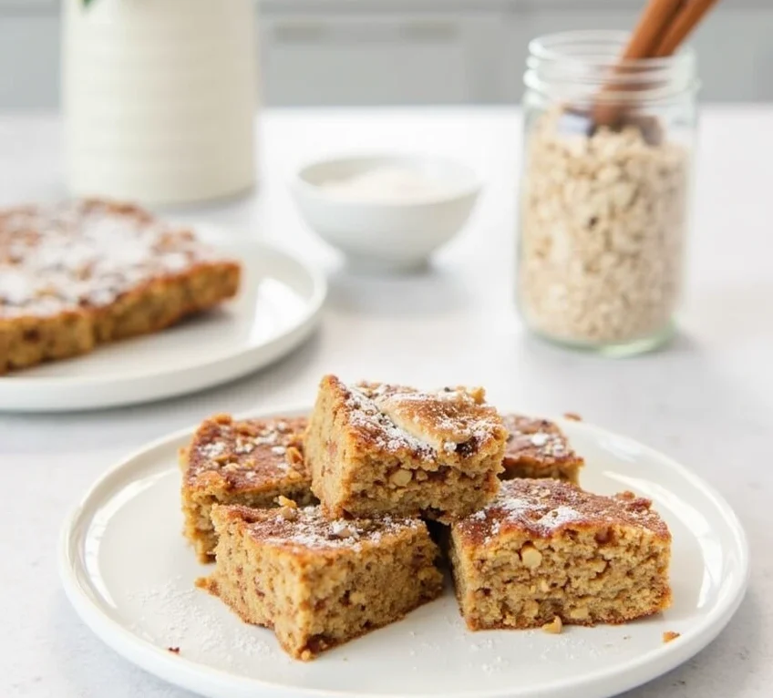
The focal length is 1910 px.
**Question:** camera to the small white bowl at pixel (386, 217) distance pls
In centimetres, please. Return JSON.
**Answer:** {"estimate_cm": 91.9}

**Question:** Is the surface at (161, 36) more in the foreground than the surface at (113, 285)? Return JSON.
**Answer:** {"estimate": false}

**Question:** Estimate the camera's range to the glass mason jar at pixel (604, 190). In centimetres, please. Return JSON.
**Answer:** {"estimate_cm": 81.0}

**Question:** How far off is the surface at (682, 161) from whoever took this picture, in centimetres? Return JSON.
**Answer:** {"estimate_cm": 82.2}

**Question:** If I'm looking through this camera, how far away is the surface at (290, 302), in centimetres? Return JSON.
**Answer:** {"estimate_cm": 90.1}

